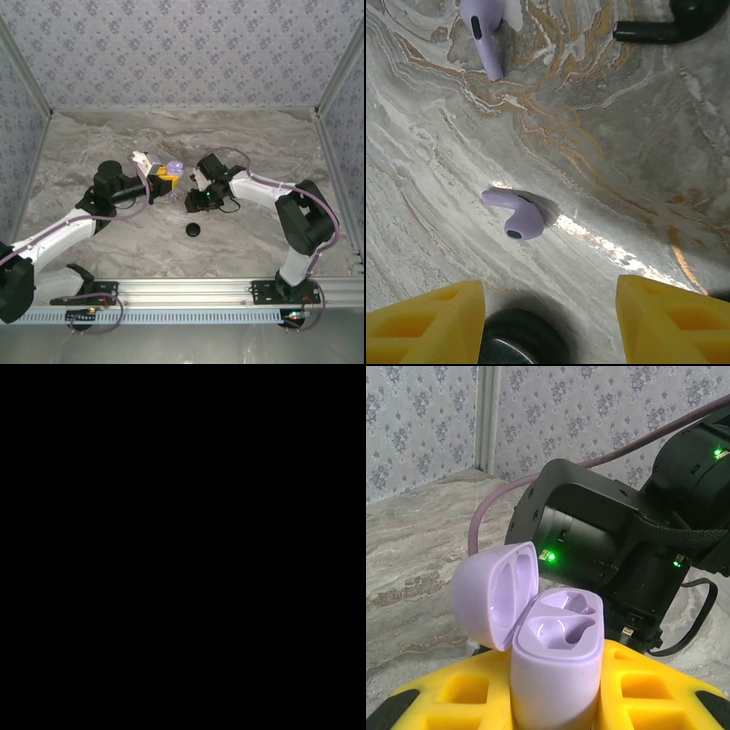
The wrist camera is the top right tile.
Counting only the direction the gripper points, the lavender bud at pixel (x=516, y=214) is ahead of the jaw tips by 3.6cm.
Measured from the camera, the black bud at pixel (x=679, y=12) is 8.6cm away.
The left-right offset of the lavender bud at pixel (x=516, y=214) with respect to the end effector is 1.3cm to the left.
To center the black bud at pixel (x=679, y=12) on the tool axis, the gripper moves 3.7cm to the right and 7.6cm up.
